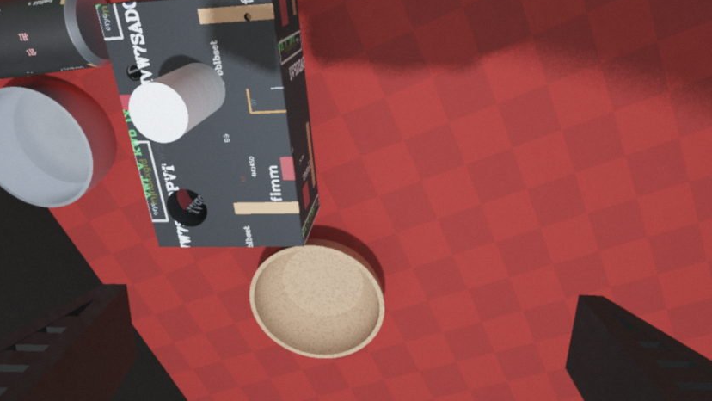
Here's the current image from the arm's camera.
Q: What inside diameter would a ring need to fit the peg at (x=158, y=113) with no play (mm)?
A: 32
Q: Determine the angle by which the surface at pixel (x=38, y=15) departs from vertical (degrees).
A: 64
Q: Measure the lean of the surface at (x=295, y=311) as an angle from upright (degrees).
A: 48
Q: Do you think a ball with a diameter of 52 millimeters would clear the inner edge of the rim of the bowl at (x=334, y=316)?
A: Yes.
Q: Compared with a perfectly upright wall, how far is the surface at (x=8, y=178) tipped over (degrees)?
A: 1
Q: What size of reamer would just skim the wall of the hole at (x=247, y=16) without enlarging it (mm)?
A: 4
